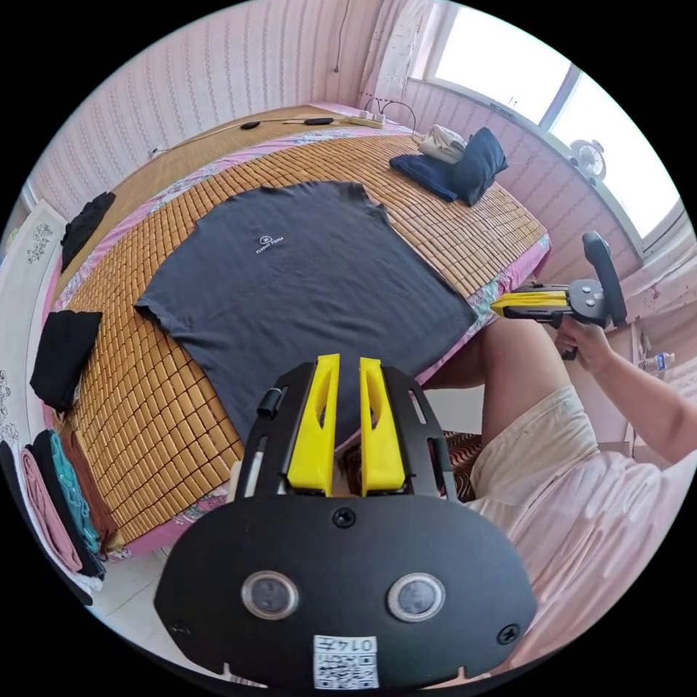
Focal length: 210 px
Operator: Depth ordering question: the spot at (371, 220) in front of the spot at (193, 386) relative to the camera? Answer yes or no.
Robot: no
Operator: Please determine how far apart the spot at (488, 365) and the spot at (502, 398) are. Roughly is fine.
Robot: around 106 mm
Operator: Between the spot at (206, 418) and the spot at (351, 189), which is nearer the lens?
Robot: the spot at (206, 418)
